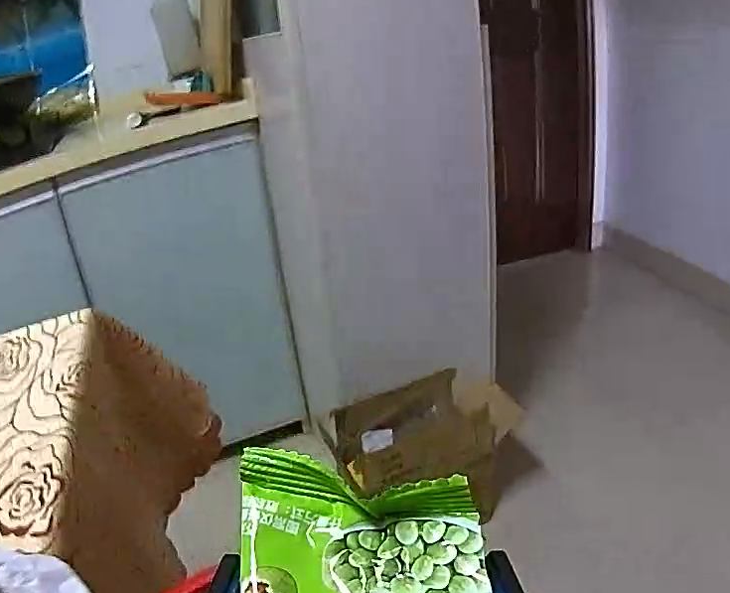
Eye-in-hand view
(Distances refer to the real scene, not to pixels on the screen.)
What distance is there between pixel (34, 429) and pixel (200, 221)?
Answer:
Straight line: 0.78 metres.
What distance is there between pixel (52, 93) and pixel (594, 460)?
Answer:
Straight line: 1.59 metres.
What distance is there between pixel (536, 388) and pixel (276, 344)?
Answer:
Straight line: 0.67 metres.
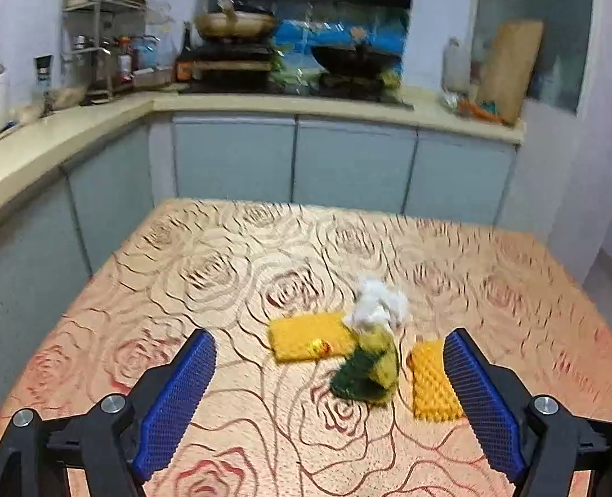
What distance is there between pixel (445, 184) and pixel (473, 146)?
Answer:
Straight line: 0.16 metres.
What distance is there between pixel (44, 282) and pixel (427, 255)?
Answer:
Straight line: 0.62 metres.
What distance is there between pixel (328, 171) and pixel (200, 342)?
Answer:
Straight line: 0.95 metres.
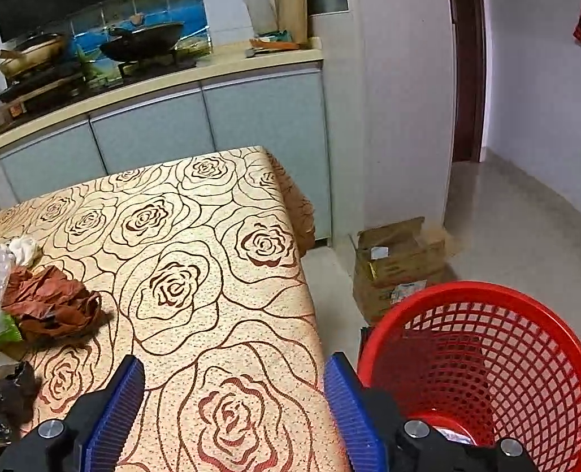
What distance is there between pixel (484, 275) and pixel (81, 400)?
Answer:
Straight line: 1.43 metres.
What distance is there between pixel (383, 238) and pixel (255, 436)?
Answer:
Straight line: 0.98 metres.
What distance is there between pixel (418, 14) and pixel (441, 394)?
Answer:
Straight line: 0.88 metres.
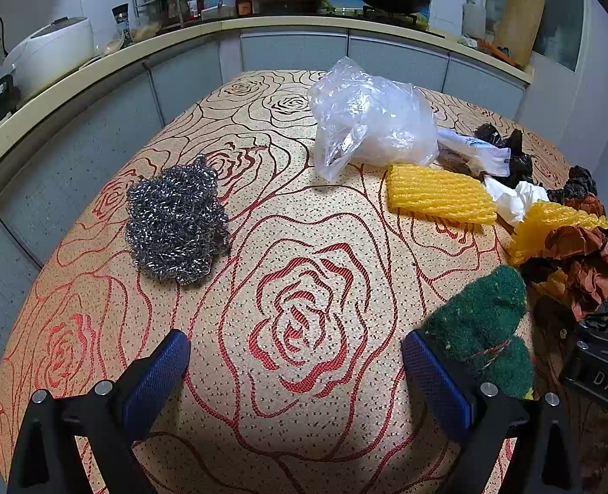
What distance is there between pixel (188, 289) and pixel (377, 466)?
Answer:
Straight line: 0.12 metres.
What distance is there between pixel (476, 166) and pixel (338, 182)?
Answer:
Straight line: 0.12 metres.
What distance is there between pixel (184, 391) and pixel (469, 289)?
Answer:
Straight line: 0.13 metres.
